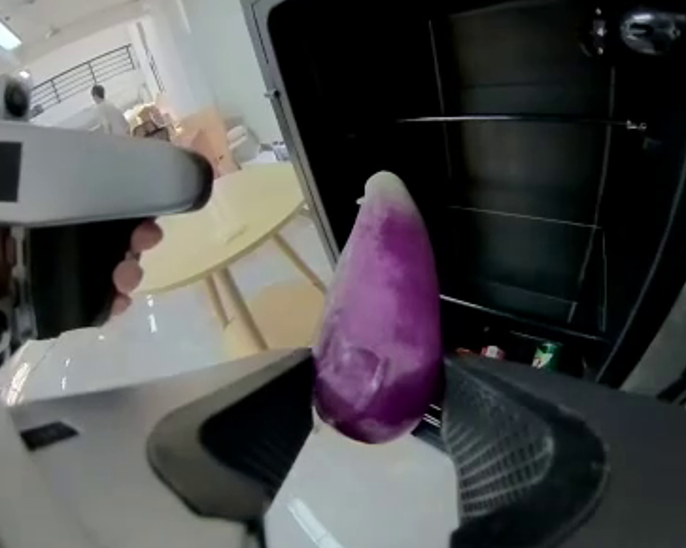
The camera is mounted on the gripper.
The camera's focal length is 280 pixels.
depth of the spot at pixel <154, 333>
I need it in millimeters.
~1715 millimeters.

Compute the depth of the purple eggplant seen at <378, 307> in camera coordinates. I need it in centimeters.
~9.4 centimeters.

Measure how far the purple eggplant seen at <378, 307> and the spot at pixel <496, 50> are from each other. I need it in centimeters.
~46.9 centimeters.

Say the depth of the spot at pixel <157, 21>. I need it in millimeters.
~2403 millimeters.

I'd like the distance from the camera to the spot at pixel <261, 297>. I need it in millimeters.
~1133 millimeters.

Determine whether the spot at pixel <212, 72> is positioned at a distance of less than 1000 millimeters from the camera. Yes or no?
No.

